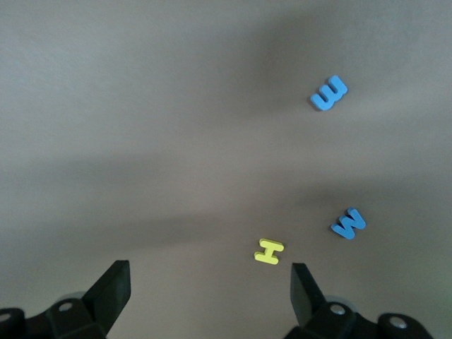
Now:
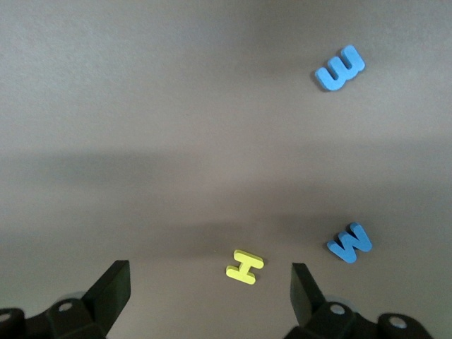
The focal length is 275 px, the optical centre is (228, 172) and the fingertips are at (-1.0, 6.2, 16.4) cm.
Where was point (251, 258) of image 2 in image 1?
[273, 243]
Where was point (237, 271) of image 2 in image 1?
[263, 255]
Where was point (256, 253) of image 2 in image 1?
[277, 239]
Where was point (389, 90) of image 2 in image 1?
[368, 105]
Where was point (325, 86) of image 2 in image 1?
[319, 107]
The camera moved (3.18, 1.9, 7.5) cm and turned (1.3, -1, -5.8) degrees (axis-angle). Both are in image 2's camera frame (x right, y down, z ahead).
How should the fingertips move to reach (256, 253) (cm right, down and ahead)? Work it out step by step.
In image 1: (277, 239)
Lens distortion: small
Corrected for the turn = (277, 239) rotated by (-1.3, 1, 5.8) degrees = (275, 251)
Shift in x = 275 - 256 = 19 px
Pixels from centre = 275 - 228 = 47 px
Depth = (focal length · move right - pixels from centre · move ahead) / shift = (275 · 3.18 - 47 · 7.5) / 19 = (874.5 - 352.5) / 19 = 522 / 19 = 27.5 cm
Right of the camera = (x - centre x) · depth / focal length = (256 - 228) · 27.5 / 275 = 2.8 cm
Down from the camera = (y - centre y) · depth / focal length = (253 - 172) · 27.5 / 275 = 8.1 cm
From the fingertips = (right, down, depth) - fingertips = (2.8, 8.1, 27.5) - (-1.0, 6.2, 16.4) = (3.8, 1.9, 11.1) cm
Between the fingers? no
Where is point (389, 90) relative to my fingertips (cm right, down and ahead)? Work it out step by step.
In image 1: (368, 105)
Lens distortion: small
Corrected for the turn = (368, 105) rotated by (-1.3, 1, 5.8) degrees = (379, 126)
Shift in y = 126 - 90 = 36 px
Pixels from centre = 126 - 172 = -46 px
Depth = (focal length · move down - pixels from centre · move ahead) / shift = (275 · 1.9 - (-46) · 7.5) / 36 = (522.5 - (-345)) / 36 = 867.5 / 36 = 24.1 cm
Right of the camera ≈ 14.3 cm
Down from the camera ≈ -7.3 cm
From the fingertips = (right, down, depth) - fingertips = (14.3, -7.3, 24.1) - (-1.0, 6.2, 16.4) = (15.3, -13.5, 7.7) cm
Between the fingers? no
